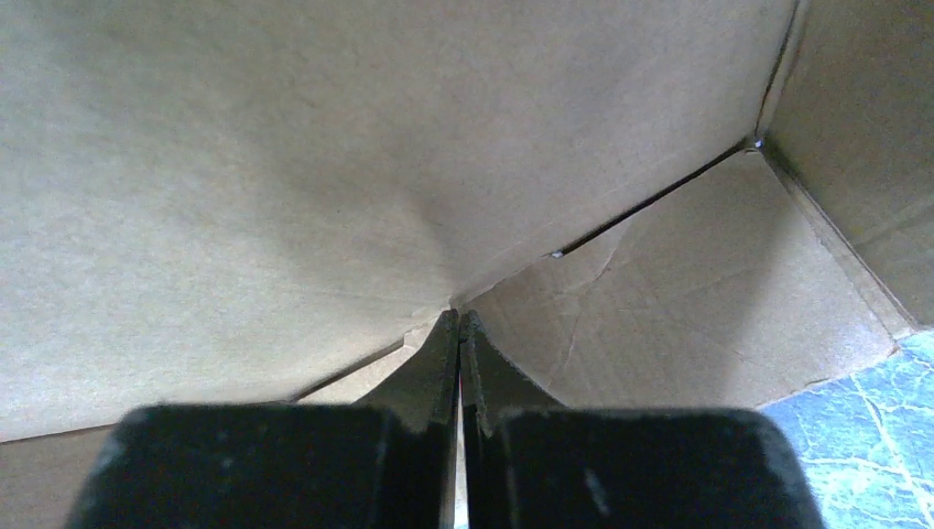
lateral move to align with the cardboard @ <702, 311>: right by 6.5 cm
